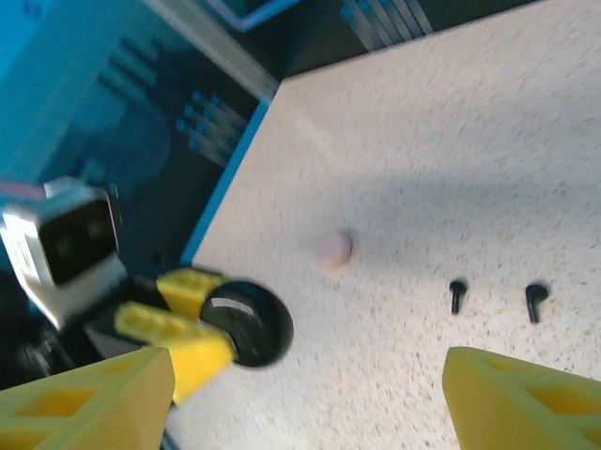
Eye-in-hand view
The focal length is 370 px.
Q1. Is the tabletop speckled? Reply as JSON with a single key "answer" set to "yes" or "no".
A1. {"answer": "yes"}

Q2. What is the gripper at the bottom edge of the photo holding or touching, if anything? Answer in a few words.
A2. Nothing visible; its fingers are apart

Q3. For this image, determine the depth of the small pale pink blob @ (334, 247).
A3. Approx. 46.5cm.

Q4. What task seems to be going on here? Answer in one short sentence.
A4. Two robot arms seem to be handling small objects on a speckled tabletop.

